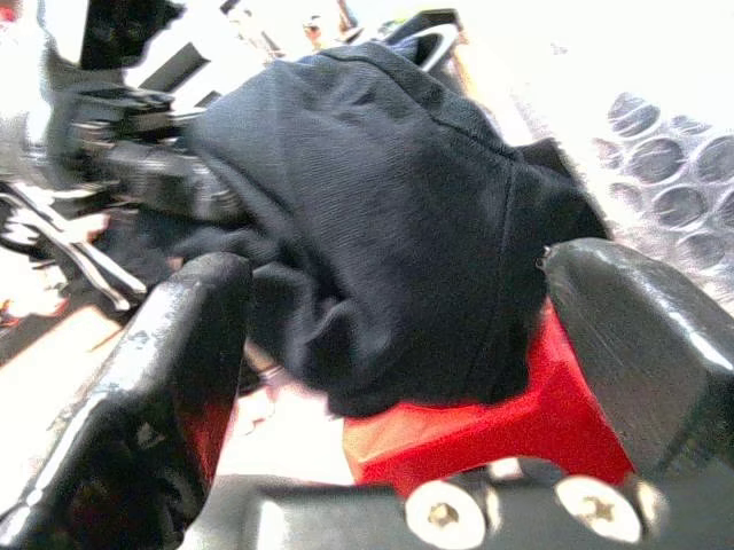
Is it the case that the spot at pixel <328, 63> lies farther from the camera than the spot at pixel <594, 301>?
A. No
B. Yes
B. Yes
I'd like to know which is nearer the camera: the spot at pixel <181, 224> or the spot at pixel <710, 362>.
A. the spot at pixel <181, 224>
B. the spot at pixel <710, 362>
B. the spot at pixel <710, 362>
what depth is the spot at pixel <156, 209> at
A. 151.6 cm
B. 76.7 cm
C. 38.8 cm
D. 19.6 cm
D. 19.6 cm
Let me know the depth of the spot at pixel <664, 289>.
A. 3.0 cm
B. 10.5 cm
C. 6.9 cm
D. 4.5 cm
C. 6.9 cm
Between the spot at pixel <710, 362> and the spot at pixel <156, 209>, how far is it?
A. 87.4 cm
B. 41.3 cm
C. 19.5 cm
C. 19.5 cm
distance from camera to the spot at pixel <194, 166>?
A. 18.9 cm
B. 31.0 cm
A. 18.9 cm
